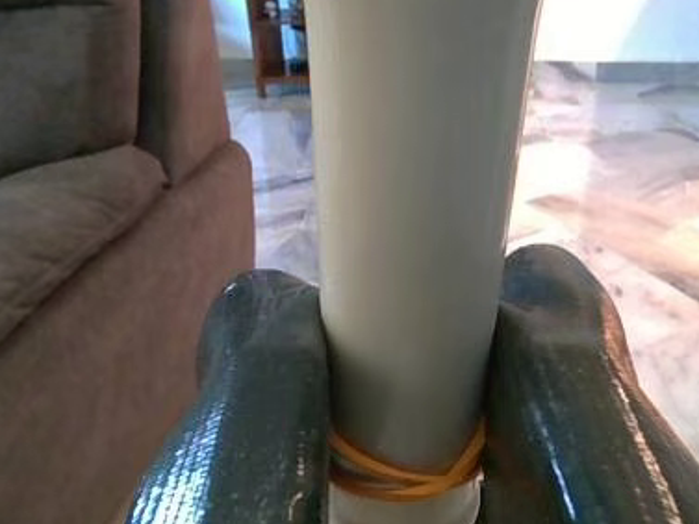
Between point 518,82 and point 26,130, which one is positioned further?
point 26,130

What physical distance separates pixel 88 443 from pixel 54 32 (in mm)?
485

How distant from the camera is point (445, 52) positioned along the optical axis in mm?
64

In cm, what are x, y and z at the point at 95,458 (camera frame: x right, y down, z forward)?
(-30.5, 23.5, 90.3)

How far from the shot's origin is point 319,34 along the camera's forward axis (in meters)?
0.069

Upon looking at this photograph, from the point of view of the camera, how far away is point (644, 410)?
75mm

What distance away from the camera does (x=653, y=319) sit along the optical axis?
1.477m

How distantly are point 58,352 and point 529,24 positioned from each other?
83.0 centimetres

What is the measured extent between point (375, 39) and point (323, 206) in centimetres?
2.0

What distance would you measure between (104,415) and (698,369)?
1008 millimetres

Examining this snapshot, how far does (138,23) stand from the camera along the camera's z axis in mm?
955

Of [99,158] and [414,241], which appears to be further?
[99,158]

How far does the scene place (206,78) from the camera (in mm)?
1081

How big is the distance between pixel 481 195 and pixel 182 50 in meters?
1.014

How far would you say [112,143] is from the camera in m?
0.947

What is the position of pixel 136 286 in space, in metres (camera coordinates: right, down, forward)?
(-0.261, 0.029, 0.924)

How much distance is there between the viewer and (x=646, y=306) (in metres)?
1.517

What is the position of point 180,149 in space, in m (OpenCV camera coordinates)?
(-0.231, -0.154, 1.033)

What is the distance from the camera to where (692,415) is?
123.7cm

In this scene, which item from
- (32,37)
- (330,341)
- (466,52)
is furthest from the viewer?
(32,37)

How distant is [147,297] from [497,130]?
0.918 m

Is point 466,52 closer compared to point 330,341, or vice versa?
point 466,52

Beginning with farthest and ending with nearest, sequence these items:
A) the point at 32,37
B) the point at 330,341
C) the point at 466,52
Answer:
the point at 32,37 → the point at 330,341 → the point at 466,52
